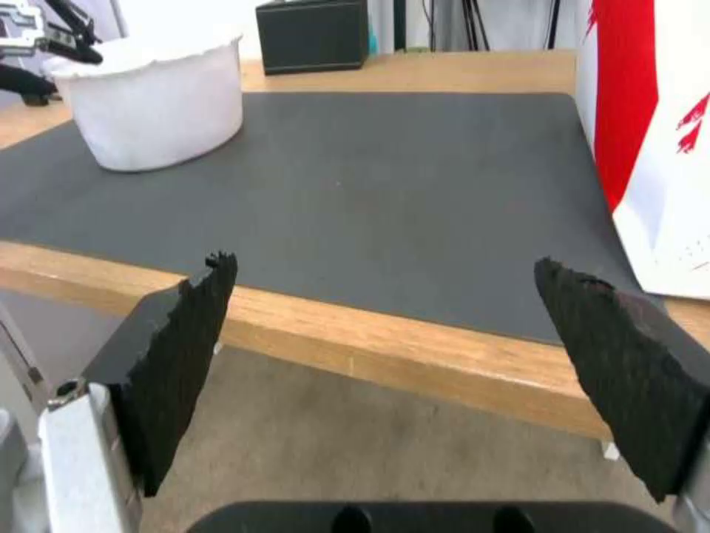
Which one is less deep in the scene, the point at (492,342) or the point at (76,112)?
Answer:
point at (492,342)
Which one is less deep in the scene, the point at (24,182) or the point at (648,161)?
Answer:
point at (648,161)
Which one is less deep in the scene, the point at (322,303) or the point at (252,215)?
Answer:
point at (322,303)
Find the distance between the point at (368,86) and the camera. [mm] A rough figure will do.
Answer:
632
